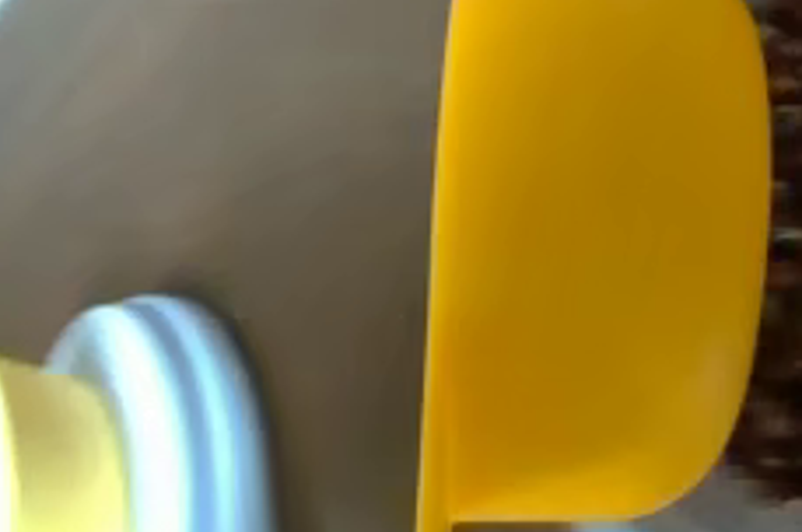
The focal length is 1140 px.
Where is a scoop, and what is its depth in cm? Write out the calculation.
Location: (604, 131)
Edges: (432, 280), (757, 298)
Apparent span = √((757 - 432)² + (298 - 280)²) = 325 px
Real span ≈ 3.0 cm
Distance from the camera = focal length × real span / apparent span = 1140 × 3.0 / 325 = 10.5 cm
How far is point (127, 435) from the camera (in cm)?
39.0
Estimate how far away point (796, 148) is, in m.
0.188
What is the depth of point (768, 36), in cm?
19.2
